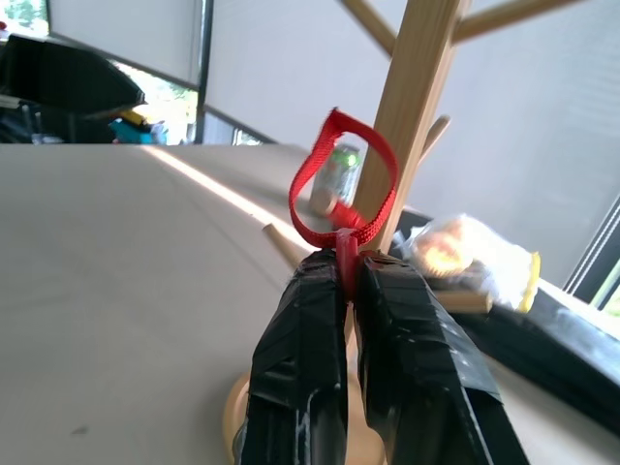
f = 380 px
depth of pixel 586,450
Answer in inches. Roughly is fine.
Depth: 12 inches.
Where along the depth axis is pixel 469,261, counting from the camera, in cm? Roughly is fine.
That's 44 centimetres.
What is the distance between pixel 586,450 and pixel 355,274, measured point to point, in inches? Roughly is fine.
Estimated: 14 inches.
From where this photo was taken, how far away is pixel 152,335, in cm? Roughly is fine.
30 centimetres from the camera.
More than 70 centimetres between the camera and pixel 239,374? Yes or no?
no
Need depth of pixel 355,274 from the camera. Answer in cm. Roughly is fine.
9 centimetres or so.
